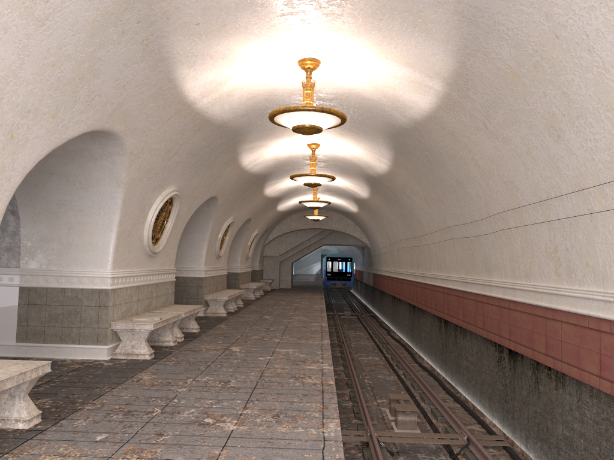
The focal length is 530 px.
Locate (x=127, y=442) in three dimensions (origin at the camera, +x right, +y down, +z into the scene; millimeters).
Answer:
(-1377, 1635, 4079)

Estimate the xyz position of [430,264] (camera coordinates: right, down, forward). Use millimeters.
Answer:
(2949, 821, 12666)

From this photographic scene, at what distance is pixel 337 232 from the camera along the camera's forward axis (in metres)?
28.4

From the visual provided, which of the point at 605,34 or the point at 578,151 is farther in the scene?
the point at 578,151

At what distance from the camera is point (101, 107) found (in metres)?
5.51

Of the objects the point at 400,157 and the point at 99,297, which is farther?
the point at 400,157

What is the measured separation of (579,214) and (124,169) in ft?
17.7

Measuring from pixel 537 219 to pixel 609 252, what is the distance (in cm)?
145

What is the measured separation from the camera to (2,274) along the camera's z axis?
24.4 feet

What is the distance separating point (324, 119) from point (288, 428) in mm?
3707

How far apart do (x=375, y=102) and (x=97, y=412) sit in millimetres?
5645

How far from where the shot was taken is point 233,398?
5.49 metres

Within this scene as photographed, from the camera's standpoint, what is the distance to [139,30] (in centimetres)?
490

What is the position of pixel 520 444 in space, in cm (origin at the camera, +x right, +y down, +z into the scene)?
(288, 291, 719)

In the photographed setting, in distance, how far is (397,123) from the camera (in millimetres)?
8482

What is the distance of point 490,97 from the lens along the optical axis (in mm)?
5728

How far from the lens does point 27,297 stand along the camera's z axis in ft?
24.4

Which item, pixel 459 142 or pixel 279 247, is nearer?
pixel 459 142

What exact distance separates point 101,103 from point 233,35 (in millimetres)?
1589

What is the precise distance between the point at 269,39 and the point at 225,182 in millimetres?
6031

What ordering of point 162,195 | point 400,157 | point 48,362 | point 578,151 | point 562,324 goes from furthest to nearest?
point 400,157
point 162,195
point 562,324
point 578,151
point 48,362

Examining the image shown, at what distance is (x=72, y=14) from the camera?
13.6 feet

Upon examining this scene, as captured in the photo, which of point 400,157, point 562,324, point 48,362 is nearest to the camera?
point 48,362
